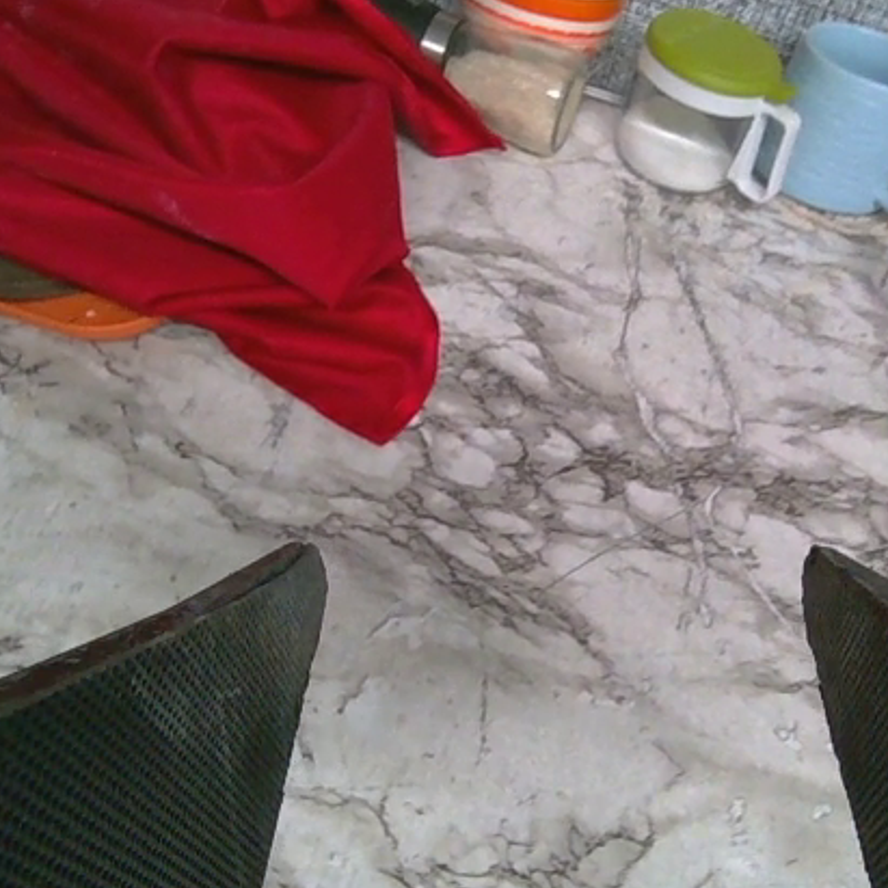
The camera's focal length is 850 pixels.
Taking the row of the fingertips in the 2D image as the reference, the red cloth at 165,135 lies above it.
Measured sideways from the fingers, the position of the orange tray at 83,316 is 20.6 centimetres left.
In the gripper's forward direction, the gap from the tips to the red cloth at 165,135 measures 26.7 centimetres.
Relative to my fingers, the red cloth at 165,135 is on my left.
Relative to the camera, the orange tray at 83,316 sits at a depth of 36.7 centimetres.
